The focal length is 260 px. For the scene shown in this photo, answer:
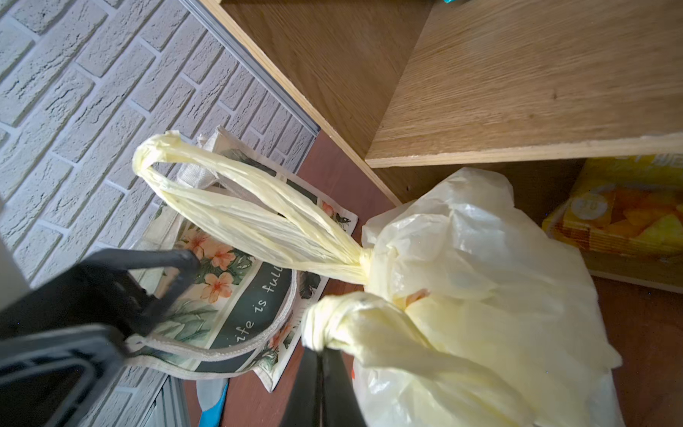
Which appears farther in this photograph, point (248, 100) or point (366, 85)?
point (248, 100)

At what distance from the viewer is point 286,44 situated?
0.535 feet

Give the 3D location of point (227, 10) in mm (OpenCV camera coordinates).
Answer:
(-65, -108, 137)

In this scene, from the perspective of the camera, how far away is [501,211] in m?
0.134

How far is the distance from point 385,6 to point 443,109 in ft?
0.365

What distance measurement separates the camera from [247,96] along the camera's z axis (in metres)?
0.653

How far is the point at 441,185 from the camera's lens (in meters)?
0.160

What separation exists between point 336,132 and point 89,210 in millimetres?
579

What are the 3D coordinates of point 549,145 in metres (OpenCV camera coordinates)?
(0.099, -0.031, 0.132)

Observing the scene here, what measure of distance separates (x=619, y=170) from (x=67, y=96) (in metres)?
0.782

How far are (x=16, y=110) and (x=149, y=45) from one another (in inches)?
10.01

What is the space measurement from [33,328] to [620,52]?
32.4 cm

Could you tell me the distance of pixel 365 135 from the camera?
0.219 m

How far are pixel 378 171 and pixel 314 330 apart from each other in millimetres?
170

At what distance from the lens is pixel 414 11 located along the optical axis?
0.817 ft

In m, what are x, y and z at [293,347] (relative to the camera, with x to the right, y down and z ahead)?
(-0.077, 0.194, 0.402)

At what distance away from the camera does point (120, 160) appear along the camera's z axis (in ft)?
1.632

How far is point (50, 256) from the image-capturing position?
44.9 centimetres

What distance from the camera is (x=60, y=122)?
0.430m

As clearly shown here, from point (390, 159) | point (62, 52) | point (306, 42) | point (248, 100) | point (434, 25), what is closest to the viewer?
point (306, 42)

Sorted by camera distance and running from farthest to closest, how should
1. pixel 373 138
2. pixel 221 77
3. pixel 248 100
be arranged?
pixel 248 100
pixel 221 77
pixel 373 138

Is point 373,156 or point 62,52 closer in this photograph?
point 373,156
